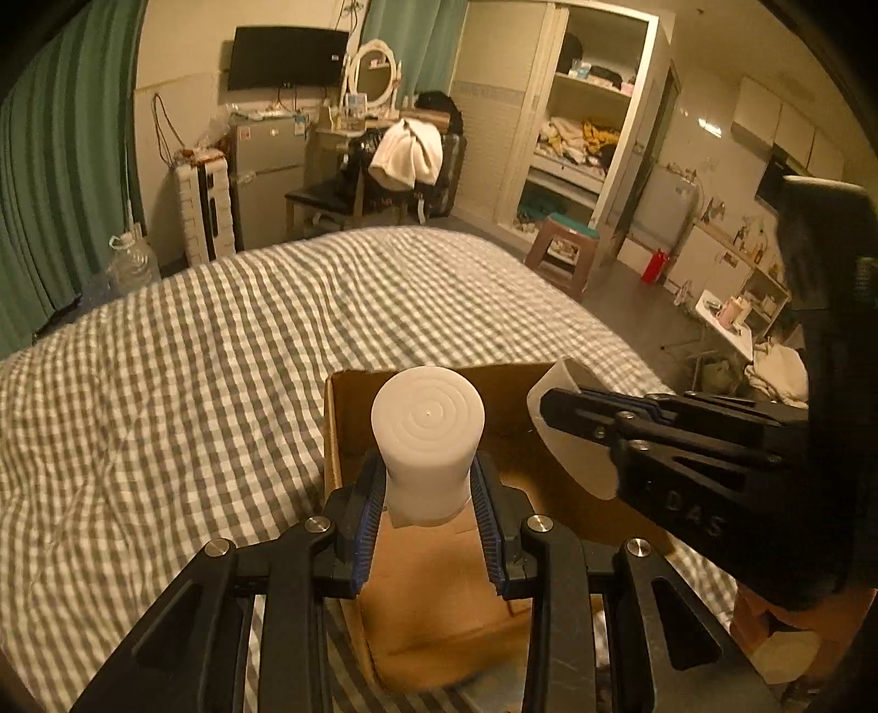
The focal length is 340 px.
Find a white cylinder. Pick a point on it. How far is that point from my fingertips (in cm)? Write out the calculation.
Where the fingertips would meet: pixel (425, 463), depth ≈ 13.1 cm
White cylinder: pixel (428, 414), depth ≈ 9.1 cm
Forward = object depth − fingertip depth = 9.1 − 13.1 = -4.0 cm
Right of the fingertips ≈ 0.1 cm
Down from the fingertips ≈ -2.4 cm
Straight-line distance = √(forward² + right² + down²) = √((-4.0)² + 0.1² + (-2.4)²) = 4.7 cm
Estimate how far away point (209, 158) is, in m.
1.112
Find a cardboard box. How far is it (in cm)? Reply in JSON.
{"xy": [428, 622], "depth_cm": 20.6}
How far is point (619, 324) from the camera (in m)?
1.890
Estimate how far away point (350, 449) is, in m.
0.269
